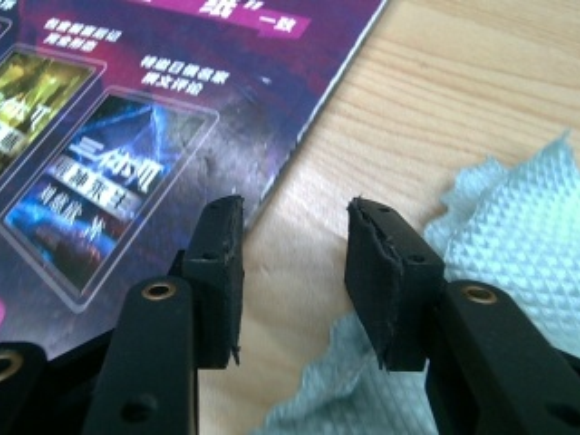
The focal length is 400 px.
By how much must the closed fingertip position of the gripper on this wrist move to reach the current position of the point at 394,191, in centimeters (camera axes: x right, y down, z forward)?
(3.0, -1.4, 0.8)

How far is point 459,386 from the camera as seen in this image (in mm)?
62

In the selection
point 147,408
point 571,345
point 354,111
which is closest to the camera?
point 147,408

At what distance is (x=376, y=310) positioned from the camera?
80 mm

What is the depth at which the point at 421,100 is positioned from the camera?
0.434 ft

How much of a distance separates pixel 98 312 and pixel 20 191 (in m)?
0.047

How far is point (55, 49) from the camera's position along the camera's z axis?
0.134 metres

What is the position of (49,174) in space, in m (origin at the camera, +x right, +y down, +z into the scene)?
(-0.074, -0.013, 0.116)

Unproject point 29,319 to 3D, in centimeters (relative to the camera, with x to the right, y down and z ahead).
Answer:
(-6.9, 2.7, 10.0)

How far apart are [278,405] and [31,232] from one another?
0.276 ft

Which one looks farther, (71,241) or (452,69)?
(452,69)

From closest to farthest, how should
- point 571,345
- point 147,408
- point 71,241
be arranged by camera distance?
point 147,408 → point 571,345 → point 71,241

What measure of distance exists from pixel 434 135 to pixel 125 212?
97 millimetres

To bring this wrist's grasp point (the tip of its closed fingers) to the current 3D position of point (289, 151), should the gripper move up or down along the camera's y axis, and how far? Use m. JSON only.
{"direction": "up", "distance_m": 0.027}

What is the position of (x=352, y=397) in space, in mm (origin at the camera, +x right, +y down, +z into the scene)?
(15, 44, 97)

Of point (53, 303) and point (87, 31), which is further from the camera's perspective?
point (87, 31)

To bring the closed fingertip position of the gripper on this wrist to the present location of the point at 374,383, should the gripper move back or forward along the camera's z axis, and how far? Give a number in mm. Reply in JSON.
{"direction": "back", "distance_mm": 19}

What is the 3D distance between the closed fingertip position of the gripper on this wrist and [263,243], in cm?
0.9

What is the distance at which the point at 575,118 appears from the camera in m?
0.129

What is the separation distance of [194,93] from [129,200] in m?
0.042

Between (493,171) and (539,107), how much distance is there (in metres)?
0.031

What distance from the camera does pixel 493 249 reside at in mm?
92

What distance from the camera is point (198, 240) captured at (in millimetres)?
76

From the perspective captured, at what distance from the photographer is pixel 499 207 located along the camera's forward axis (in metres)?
0.095

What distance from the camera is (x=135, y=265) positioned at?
0.347 ft

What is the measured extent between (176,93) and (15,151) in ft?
0.179

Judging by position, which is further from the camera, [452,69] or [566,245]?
[452,69]
